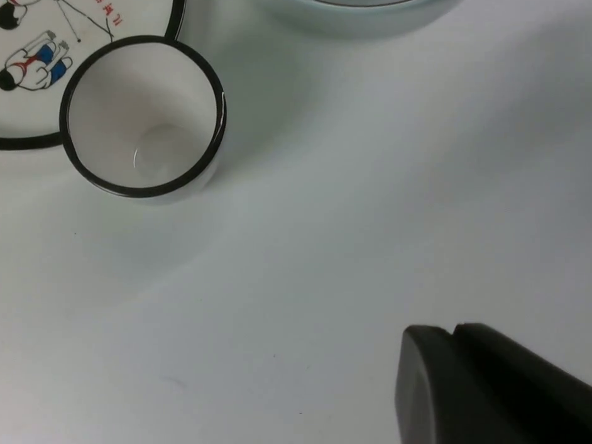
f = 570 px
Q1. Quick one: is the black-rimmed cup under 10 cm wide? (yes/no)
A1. Yes

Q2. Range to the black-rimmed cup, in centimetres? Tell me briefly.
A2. Close to 30.4 cm.

